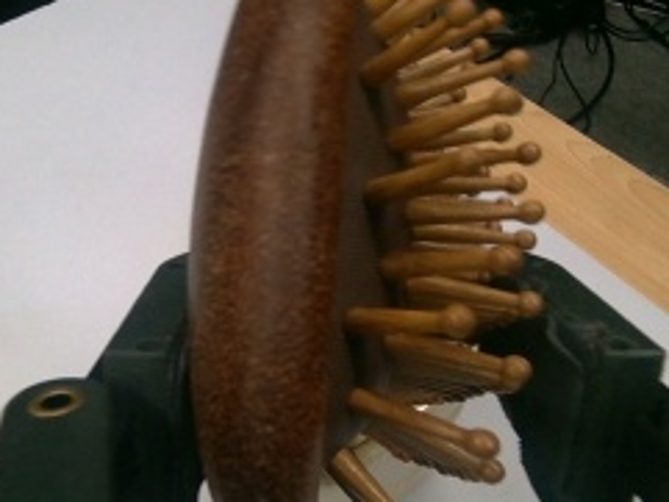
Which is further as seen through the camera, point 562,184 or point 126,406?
point 562,184

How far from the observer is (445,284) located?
0.270 ft

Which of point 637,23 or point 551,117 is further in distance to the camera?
point 637,23

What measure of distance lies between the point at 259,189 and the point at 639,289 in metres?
0.340

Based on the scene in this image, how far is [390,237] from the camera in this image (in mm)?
84

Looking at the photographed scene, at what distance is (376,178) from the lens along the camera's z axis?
8.2 cm

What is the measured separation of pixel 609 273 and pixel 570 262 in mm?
21

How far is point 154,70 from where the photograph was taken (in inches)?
17.11

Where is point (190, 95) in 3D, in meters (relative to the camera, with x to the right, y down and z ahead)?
(-0.102, -0.109, 0.419)

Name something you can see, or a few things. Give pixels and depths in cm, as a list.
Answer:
- brush [270, 226]: 6.0 cm

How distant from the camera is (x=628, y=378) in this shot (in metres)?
0.072

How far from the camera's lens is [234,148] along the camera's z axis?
0.061m

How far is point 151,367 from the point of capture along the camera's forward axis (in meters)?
0.069

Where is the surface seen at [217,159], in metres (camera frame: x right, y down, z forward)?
(-0.012, -0.010, 0.063)

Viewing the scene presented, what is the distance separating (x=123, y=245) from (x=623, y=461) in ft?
1.020

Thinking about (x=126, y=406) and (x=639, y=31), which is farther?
(x=639, y=31)

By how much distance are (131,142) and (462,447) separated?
1.182 feet

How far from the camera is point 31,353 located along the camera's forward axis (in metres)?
0.300
